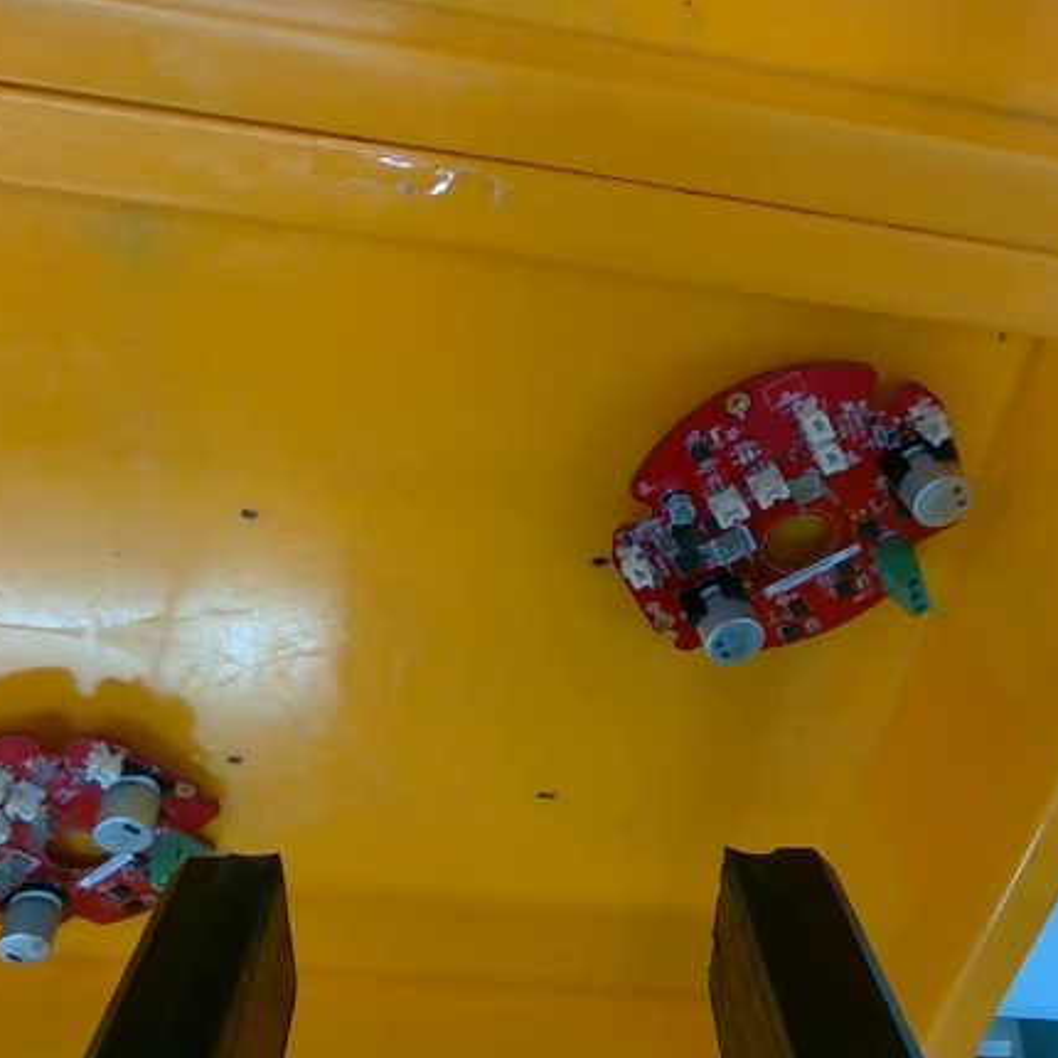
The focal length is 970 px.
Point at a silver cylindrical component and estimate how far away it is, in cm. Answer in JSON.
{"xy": [129, 813], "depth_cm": 26.2}
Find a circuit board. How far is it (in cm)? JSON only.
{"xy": [803, 503], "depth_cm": 24.9}
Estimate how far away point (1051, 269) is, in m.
0.169
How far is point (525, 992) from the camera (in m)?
0.337
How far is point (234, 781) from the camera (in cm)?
29.2
